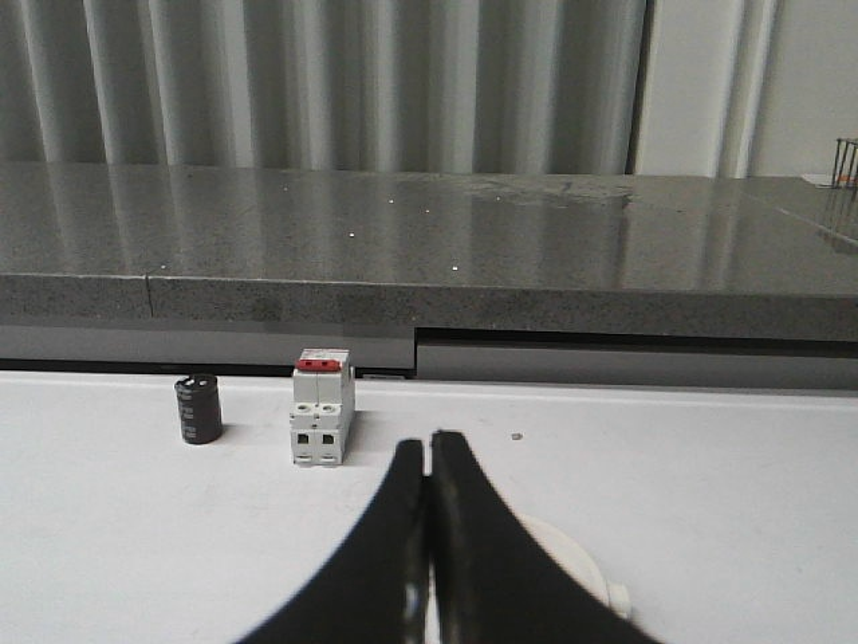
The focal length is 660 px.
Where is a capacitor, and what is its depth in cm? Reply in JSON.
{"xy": [195, 389], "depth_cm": 48.3}
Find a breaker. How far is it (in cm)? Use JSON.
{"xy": [323, 379], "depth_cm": 46.7}
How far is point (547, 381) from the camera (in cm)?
59.9
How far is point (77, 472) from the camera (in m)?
0.46
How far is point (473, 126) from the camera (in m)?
1.10
